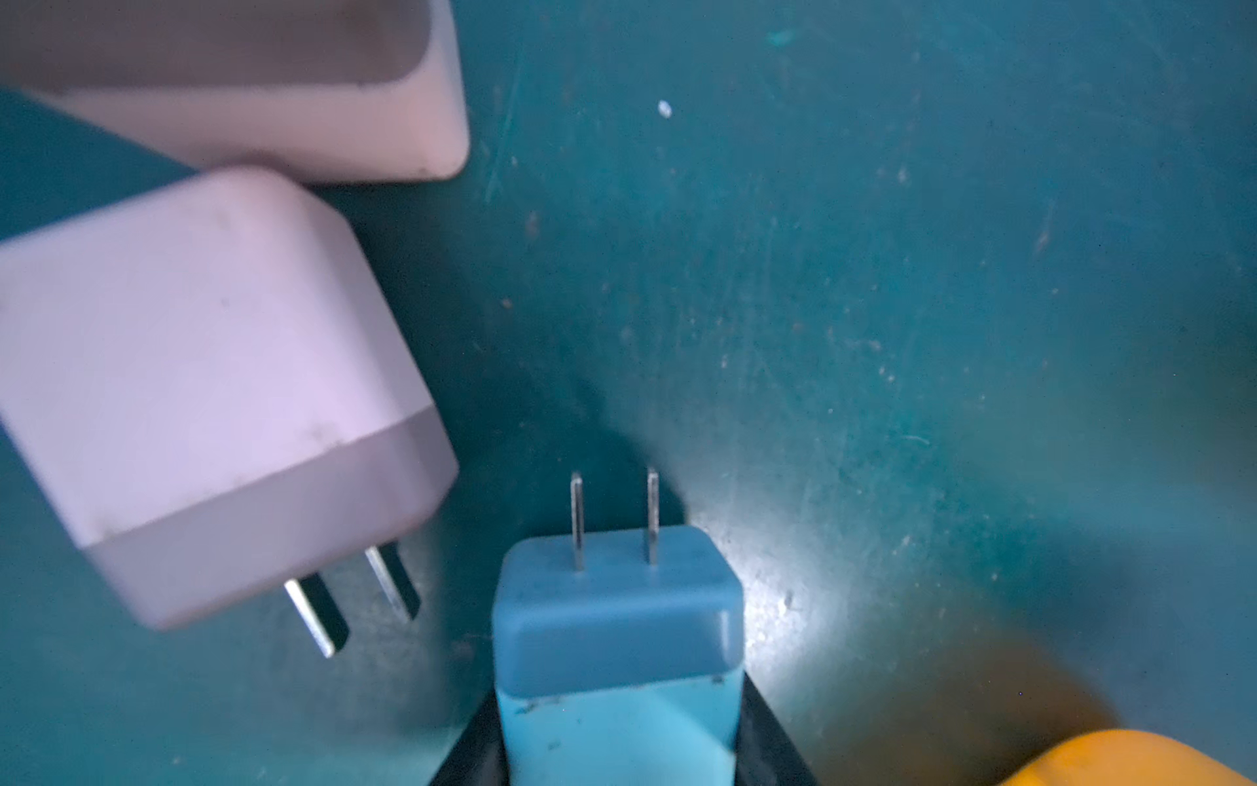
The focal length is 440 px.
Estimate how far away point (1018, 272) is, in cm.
9.3
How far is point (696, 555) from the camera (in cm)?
7.6
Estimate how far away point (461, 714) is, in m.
0.092
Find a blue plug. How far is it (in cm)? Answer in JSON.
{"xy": [617, 610], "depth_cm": 6.7}
